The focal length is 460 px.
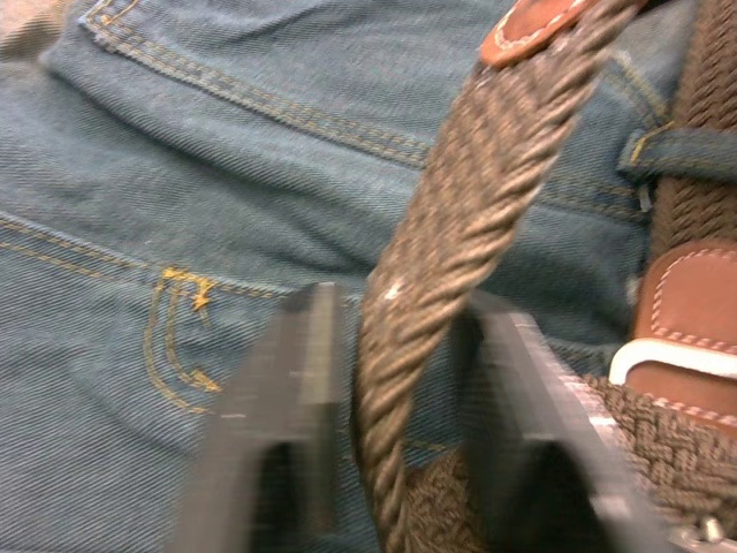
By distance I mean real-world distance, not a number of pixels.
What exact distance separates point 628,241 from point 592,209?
0.013 m

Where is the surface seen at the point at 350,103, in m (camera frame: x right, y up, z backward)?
(-0.005, 0.057, -0.151)

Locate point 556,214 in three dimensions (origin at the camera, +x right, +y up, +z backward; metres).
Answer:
(0.053, 0.017, -0.126)

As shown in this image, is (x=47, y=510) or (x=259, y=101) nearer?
(x=47, y=510)

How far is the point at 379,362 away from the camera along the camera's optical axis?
0.067 metres

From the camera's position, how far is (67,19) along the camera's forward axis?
157mm

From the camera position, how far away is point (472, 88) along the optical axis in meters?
0.075

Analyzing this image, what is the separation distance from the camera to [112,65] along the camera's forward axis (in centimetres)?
15.0

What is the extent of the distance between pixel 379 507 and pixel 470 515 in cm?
1.7

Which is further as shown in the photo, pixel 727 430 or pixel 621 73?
pixel 621 73

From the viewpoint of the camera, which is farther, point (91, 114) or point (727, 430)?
point (91, 114)

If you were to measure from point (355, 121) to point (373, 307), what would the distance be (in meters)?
0.093

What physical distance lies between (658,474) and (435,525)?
0.036 m

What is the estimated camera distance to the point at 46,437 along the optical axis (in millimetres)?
111

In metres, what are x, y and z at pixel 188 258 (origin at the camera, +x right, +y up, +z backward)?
(-0.051, 0.005, -0.129)

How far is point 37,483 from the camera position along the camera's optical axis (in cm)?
10.7

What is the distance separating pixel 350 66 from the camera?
0.157 meters

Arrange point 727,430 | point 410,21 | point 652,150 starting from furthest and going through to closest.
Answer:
point 410,21, point 652,150, point 727,430

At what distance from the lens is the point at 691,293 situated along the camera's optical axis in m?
0.106

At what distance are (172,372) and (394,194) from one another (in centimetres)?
7.6

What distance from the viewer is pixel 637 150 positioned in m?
0.128

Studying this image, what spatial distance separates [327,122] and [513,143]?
9.7cm

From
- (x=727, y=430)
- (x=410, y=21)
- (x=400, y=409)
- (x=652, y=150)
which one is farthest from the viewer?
(x=410, y=21)
